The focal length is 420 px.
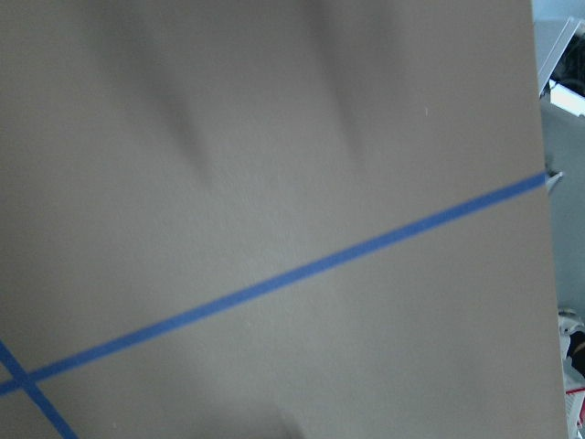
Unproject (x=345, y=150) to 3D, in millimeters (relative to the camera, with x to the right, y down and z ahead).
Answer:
(33, -43, 269)

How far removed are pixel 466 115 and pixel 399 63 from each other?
5.8 cm

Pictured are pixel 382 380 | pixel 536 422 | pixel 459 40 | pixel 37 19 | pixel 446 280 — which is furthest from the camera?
pixel 536 422

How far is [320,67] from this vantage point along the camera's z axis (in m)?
0.245

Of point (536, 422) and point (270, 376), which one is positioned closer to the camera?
point (270, 376)

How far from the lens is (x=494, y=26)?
0.249 m

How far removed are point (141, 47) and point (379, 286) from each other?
22.6cm

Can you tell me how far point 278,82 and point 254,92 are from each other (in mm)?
15

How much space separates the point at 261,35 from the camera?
0.234 meters

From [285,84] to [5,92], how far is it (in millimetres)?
154

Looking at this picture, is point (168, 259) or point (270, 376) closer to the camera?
point (168, 259)

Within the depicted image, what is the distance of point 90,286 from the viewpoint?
28.6 cm

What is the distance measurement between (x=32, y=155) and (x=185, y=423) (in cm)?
24.2

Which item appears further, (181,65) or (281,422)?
(281,422)

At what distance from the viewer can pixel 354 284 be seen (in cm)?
31.5

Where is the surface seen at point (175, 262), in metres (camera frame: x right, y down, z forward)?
(-0.080, 0.031, 0.287)

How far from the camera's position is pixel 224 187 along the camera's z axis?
269mm

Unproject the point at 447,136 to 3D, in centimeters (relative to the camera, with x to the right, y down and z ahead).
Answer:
(10.1, -5.3, 27.5)

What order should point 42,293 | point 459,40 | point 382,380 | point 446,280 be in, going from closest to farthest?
point 459,40, point 42,293, point 446,280, point 382,380

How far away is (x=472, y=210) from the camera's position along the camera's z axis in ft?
0.989

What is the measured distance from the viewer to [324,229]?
292mm

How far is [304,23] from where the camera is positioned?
234mm

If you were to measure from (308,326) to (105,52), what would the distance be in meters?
0.229
